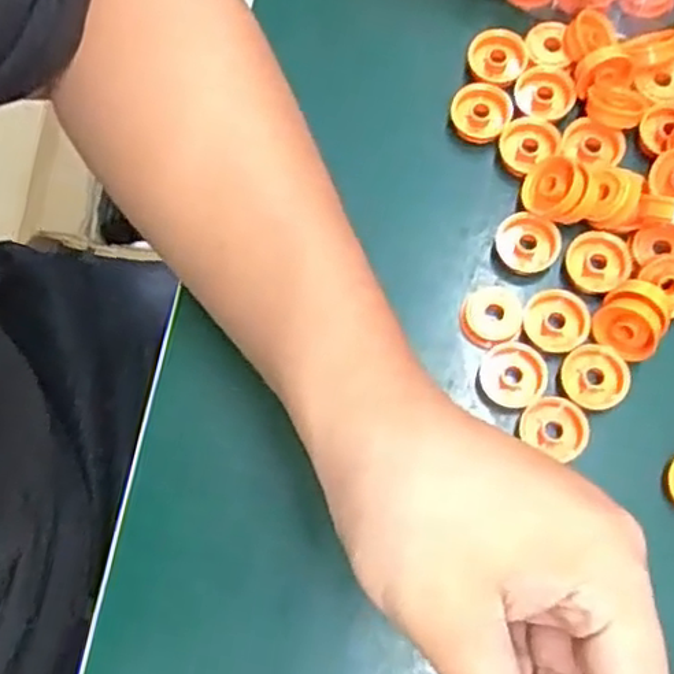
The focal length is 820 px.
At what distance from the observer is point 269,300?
268 mm

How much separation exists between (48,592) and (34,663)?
34 millimetres

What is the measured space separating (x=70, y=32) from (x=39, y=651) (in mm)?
292

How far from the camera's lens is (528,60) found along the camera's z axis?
0.361 metres

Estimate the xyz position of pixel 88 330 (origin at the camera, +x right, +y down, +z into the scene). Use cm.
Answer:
(-14.1, -0.3, 46.3)

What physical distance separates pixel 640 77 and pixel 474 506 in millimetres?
225

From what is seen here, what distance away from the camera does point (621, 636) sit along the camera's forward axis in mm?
215

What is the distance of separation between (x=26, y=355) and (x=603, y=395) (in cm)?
30.3

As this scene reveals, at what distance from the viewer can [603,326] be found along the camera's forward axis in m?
0.327

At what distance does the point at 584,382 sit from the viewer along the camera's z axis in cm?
32.7

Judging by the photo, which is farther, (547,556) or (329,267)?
(329,267)

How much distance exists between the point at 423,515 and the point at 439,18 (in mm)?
255

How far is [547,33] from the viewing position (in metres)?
0.366

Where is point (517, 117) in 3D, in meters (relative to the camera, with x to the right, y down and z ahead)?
(0.078, -0.095, 0.356)

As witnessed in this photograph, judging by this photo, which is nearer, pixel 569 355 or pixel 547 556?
pixel 547 556

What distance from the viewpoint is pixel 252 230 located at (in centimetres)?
27.0

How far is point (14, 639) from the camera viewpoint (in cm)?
39.3

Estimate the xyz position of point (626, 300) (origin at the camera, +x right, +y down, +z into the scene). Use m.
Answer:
(0.112, -0.014, 0.318)

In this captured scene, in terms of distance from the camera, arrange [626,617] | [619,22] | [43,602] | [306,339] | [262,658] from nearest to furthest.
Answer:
[626,617] < [306,339] < [262,658] < [619,22] < [43,602]

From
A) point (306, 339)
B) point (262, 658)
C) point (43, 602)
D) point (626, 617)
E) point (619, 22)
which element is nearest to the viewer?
point (626, 617)

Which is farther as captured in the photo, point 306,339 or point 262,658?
point 262,658

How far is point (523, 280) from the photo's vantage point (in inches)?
13.56

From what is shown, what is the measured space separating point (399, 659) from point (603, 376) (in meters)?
0.135
